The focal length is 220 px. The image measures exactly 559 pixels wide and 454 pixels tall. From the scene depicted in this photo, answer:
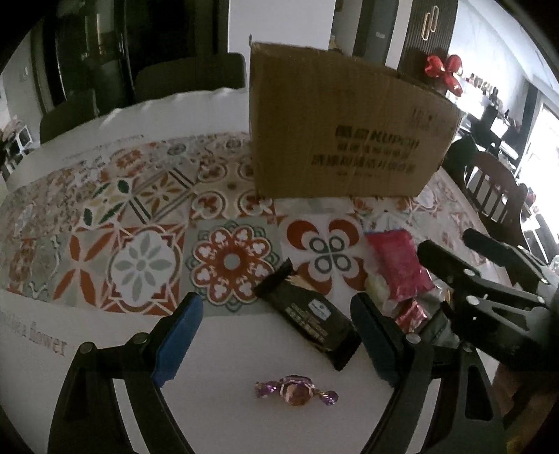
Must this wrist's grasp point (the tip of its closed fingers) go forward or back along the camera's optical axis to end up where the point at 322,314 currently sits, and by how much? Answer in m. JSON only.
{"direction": "forward", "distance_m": 0.022}

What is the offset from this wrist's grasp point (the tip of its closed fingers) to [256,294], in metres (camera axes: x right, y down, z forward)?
(-0.016, 0.010, 0.032)

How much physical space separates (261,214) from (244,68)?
54.1 centimetres

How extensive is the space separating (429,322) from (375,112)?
193mm

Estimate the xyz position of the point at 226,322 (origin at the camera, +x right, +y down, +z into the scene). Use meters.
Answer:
(-0.039, 0.065, 0.153)

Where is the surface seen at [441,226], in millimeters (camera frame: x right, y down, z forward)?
(226, -15, 234)

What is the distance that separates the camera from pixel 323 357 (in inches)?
5.59

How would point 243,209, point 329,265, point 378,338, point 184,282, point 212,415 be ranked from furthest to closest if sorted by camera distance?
point 243,209 → point 329,265 → point 184,282 → point 212,415 → point 378,338

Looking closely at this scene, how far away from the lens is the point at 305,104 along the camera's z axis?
14.1 cm

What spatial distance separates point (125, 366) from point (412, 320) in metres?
0.190

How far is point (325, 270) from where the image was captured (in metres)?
0.186

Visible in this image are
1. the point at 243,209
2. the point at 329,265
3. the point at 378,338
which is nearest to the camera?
the point at 378,338

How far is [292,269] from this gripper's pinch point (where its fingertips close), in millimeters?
47

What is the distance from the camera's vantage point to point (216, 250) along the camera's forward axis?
19.0 cm

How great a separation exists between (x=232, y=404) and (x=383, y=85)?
10.52 inches

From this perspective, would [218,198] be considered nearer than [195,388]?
No

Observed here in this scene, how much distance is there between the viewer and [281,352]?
5.63 inches

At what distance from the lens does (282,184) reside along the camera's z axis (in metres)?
0.213

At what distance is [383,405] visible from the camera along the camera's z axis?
0.116 m

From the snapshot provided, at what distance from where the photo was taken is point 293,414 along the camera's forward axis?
115 mm

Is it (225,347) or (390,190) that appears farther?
(390,190)

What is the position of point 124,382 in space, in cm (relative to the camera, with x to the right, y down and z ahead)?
(-12.3, 11.7, 11.0)

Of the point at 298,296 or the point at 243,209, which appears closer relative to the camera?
the point at 298,296

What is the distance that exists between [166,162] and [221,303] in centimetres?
22.1

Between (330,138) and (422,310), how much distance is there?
0.566 ft

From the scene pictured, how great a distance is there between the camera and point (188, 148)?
0.938 feet

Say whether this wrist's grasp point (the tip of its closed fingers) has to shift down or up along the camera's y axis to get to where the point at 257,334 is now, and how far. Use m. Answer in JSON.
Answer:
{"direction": "down", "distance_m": 0.038}
